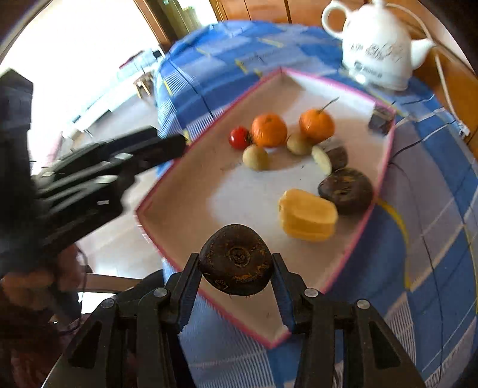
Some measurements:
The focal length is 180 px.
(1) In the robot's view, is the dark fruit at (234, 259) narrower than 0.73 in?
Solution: Nope.
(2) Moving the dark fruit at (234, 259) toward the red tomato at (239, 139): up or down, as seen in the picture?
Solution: Up.
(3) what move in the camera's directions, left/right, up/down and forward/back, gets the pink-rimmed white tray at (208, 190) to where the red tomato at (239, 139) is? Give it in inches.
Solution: Right 1.3 in, up 2.2 in, back 0.3 in.
